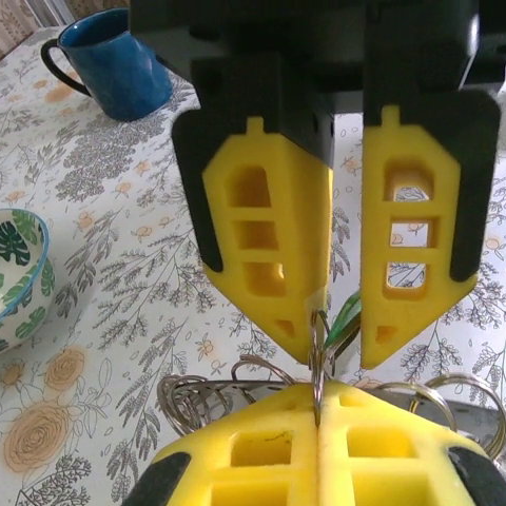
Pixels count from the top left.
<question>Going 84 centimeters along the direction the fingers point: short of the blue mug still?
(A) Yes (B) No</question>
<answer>B</answer>
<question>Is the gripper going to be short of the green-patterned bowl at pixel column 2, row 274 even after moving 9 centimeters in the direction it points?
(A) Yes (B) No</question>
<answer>A</answer>
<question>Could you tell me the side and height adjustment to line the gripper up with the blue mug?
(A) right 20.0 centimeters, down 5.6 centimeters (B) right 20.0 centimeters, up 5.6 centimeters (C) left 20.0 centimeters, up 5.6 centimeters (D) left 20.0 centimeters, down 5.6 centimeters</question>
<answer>C</answer>
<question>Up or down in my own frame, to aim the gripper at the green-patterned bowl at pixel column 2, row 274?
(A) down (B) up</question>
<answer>A</answer>
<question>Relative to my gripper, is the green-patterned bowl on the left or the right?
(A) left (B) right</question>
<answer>A</answer>
